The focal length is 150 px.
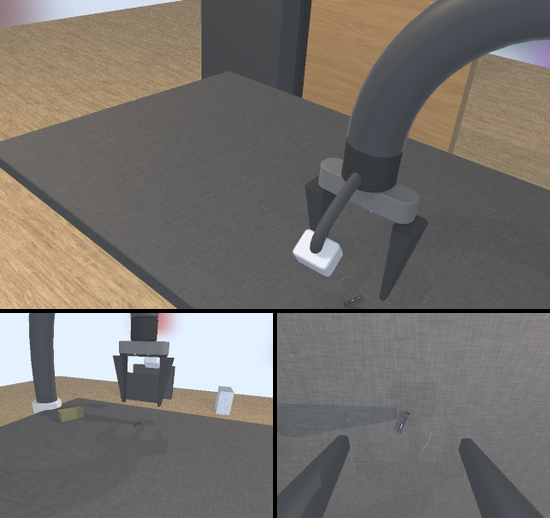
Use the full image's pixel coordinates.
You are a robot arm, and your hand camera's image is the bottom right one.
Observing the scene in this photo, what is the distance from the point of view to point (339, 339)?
0.13 metres

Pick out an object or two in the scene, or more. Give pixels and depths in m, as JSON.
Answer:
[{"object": "bolt", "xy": [403, 421], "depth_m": 0.175}]

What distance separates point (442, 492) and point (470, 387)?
20.5 cm

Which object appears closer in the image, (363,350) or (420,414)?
(363,350)

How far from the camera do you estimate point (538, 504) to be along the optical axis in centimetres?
30.5

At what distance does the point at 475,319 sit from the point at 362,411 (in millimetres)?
142

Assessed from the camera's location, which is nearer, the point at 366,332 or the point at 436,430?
the point at 366,332

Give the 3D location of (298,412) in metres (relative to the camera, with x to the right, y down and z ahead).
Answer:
(-0.138, -0.004, 0.168)

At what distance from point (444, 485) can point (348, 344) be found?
253 millimetres

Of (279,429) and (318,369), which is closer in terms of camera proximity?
(318,369)

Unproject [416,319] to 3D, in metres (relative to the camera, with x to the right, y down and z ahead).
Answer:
(0.002, -0.080, 0.124)

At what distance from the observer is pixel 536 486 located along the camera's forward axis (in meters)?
0.27

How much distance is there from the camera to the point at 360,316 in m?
0.12

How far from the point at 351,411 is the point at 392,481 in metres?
0.15

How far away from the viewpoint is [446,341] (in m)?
0.14

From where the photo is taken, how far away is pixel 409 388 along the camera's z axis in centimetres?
15.8

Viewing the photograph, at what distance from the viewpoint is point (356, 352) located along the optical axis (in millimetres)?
136

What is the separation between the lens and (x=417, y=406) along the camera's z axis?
0.17m
